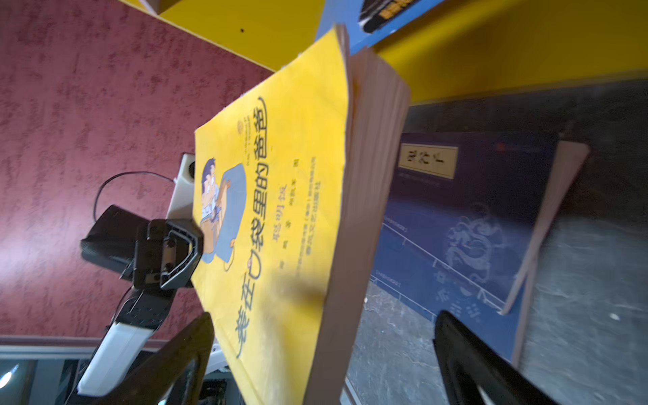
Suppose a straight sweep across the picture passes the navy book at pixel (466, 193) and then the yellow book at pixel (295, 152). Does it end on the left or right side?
left
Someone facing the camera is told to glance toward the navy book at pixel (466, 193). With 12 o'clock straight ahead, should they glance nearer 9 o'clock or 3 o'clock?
9 o'clock
